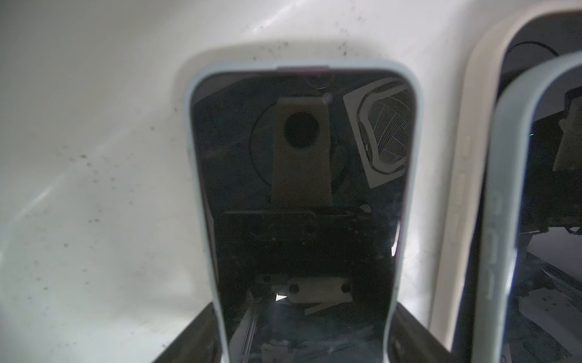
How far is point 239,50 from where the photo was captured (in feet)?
0.203

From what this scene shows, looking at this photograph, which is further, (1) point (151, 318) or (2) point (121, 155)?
(1) point (151, 318)

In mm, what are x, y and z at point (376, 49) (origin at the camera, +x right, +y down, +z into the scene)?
(25, -41, 63)

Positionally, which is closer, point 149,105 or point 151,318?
point 149,105

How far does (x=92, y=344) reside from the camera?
3.70 inches

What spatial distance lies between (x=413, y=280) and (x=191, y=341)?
3.43 inches

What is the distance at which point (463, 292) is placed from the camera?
0.081m

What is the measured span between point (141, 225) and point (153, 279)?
0.023 meters

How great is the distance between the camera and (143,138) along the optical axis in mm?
69

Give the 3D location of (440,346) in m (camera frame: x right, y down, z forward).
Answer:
(0.045, 0.046, 0.064)

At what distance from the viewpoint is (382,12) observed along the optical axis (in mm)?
60

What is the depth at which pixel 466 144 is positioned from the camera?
0.070 m

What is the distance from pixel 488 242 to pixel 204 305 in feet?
0.374

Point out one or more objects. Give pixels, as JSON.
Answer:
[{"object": "phone", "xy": [299, 188]}]

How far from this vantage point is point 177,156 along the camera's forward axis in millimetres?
71

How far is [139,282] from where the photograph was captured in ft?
0.281

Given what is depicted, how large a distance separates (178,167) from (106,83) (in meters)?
0.031
